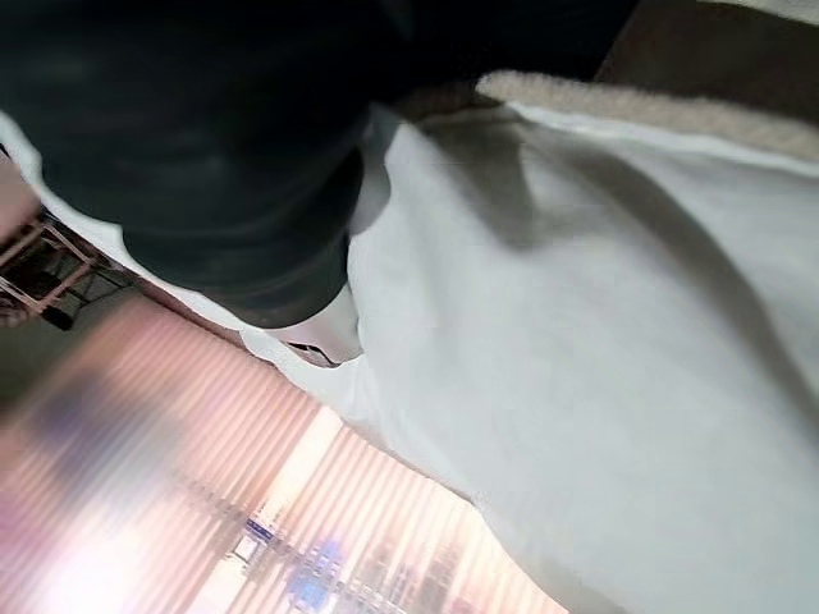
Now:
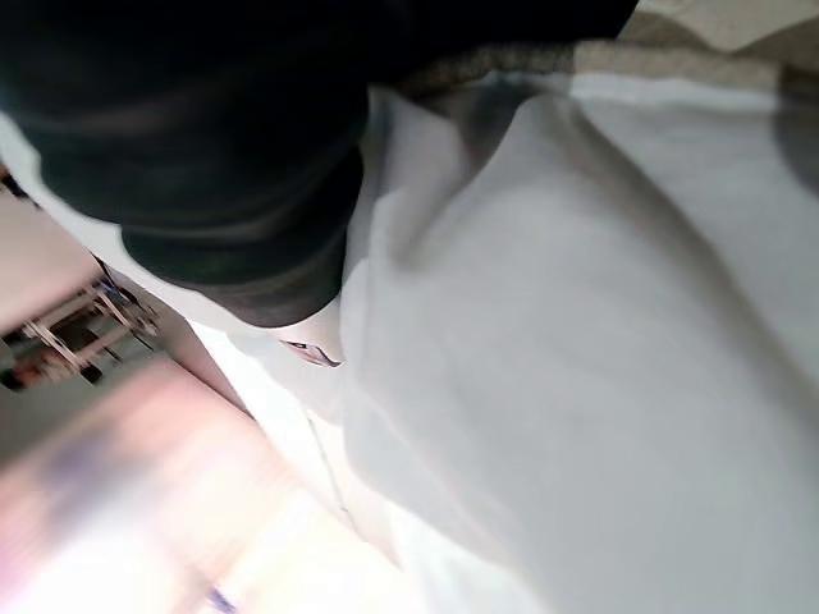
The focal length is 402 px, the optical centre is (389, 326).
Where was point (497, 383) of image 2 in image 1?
out of view
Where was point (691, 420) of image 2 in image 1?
out of view
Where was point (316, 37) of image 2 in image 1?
on the gripper
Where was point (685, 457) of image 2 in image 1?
out of view
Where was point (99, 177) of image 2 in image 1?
on the gripper
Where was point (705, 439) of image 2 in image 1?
out of view
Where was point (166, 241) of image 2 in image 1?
on the gripper
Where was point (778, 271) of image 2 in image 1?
out of view
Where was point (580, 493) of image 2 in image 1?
out of view
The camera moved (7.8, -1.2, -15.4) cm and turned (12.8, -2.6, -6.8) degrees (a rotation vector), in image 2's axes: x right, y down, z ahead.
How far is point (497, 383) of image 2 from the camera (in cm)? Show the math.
In image 1: out of view, so can't triangulate
Depth by eye ~ 8.7 cm
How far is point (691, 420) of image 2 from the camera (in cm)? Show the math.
In image 1: out of view, so can't triangulate
Depth by eye ~ 7.4 cm
